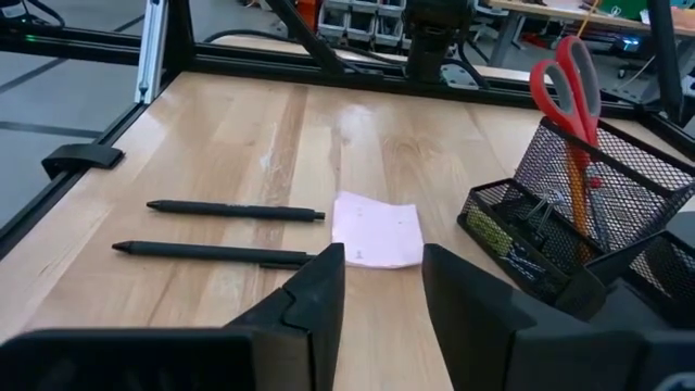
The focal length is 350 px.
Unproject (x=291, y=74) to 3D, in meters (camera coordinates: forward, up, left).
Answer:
(0.511, 0.178, 0.083)

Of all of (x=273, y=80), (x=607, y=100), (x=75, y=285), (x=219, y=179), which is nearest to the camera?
(x=75, y=285)

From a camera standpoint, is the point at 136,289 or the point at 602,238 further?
the point at 602,238

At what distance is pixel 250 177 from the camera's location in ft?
1.104

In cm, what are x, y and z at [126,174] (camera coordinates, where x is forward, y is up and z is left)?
(31.8, 2.0, 20.3)

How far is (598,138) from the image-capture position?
0.957 ft

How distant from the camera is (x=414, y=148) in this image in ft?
1.364

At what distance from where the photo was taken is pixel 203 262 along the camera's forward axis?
255 mm

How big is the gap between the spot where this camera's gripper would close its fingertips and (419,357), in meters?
0.143

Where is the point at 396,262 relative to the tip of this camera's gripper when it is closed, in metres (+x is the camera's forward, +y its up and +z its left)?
(0.166, -0.033, -0.027)

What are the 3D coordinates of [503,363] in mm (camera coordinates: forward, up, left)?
(61, -29, -27)

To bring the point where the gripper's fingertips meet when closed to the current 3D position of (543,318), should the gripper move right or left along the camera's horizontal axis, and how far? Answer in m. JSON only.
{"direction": "right", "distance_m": 0.023}

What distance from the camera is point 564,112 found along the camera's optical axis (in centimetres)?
26.5

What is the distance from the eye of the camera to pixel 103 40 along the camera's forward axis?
0.511 m

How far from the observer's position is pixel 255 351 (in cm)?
3.5

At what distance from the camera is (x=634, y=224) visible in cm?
24.4

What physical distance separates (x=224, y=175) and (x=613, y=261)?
1.062 ft

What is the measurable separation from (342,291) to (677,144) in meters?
0.632

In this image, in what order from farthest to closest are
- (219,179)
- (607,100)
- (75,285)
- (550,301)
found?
(607,100) → (219,179) → (550,301) → (75,285)

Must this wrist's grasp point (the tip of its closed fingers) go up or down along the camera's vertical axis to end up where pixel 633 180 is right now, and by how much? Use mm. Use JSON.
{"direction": "up", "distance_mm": 29}

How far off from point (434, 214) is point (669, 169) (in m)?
0.175

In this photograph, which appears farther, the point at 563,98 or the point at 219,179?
the point at 219,179

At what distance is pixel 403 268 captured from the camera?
0.899ft

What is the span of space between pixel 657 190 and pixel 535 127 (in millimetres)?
303

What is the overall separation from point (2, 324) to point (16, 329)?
0.010m

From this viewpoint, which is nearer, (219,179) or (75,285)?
(75,285)

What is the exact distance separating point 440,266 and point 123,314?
216 mm
